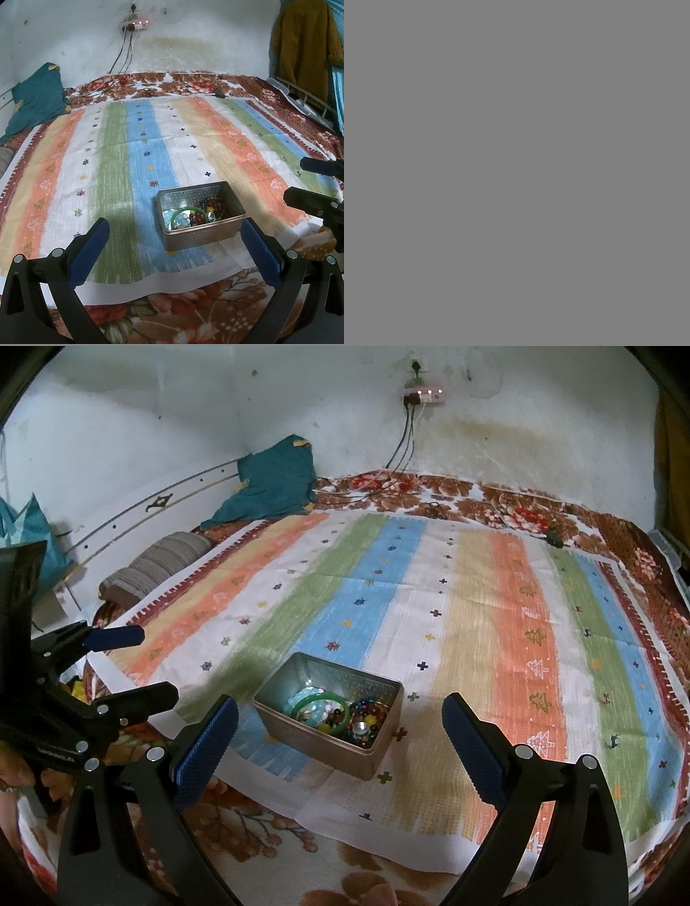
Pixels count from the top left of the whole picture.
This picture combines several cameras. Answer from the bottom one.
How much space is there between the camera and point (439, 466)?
89.6cm

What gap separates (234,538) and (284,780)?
825mm

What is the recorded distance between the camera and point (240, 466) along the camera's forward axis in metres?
1.140

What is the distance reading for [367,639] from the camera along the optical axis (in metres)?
0.419

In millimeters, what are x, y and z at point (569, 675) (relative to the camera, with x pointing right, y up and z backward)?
(356, -76, -301)

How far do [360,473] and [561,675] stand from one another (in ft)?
3.652

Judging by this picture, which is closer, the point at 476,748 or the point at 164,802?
the point at 164,802

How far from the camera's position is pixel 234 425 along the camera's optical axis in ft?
3.400

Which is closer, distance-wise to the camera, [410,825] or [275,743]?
[410,825]

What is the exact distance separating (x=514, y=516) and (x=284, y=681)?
900 millimetres

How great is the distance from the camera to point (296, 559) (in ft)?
2.109

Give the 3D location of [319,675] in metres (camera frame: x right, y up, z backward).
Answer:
(-0.031, -0.062, -0.334)

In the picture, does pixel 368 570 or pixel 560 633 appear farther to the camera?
pixel 368 570

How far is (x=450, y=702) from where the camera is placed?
104 mm

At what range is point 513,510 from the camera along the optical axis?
73.6 cm

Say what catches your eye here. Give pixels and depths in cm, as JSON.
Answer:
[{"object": "tin", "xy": [333, 742], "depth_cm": 22.5}]

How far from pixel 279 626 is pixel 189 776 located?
402 mm

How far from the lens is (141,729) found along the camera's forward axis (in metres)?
0.227
